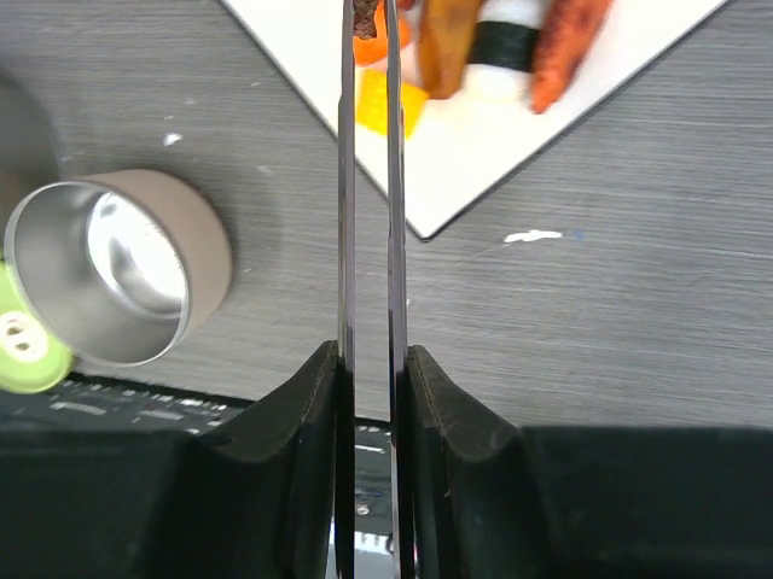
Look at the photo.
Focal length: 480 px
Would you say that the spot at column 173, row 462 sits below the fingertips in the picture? Yes.
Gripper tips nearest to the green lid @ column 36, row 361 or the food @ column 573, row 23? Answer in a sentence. Out of the green lid @ column 36, row 361 and the food @ column 573, row 23, the TCP is closer to the food.
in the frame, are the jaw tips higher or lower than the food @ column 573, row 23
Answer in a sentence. The jaw tips are lower in the frame.
